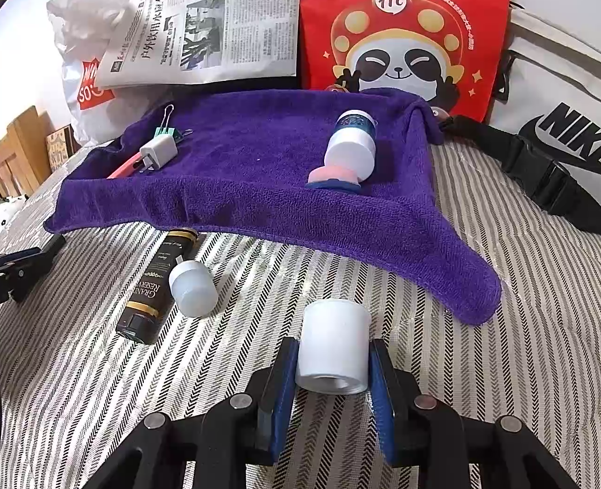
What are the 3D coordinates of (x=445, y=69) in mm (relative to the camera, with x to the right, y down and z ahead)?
(150, -198, 245)

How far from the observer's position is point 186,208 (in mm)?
177

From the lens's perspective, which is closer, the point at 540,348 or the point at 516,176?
the point at 540,348

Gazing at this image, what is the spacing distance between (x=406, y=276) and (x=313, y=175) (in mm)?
91

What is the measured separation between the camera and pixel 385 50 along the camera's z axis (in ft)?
0.829

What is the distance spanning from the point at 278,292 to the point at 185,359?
5.9cm

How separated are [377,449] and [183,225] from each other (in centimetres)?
17.5

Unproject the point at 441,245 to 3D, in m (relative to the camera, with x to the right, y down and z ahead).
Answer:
(0.067, -0.001, 0.126)

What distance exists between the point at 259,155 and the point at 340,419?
0.220 m

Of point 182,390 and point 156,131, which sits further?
point 156,131

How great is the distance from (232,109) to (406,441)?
36.4cm

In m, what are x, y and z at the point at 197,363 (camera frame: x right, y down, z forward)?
(-0.051, 0.055, 0.123)

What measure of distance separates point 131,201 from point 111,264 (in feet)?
0.159

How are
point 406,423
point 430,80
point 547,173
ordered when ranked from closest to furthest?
1. point 406,423
2. point 547,173
3. point 430,80

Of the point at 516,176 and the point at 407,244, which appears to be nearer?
the point at 407,244

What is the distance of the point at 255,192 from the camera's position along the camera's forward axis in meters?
0.155

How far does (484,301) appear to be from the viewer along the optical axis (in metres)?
0.116

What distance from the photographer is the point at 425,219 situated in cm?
12.8

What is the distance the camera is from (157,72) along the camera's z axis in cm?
28.9

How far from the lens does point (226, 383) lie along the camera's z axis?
0.116 m

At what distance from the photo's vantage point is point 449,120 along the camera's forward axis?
27.3 centimetres

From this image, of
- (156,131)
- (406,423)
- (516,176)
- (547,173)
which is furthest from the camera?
(156,131)

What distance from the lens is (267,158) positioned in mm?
247
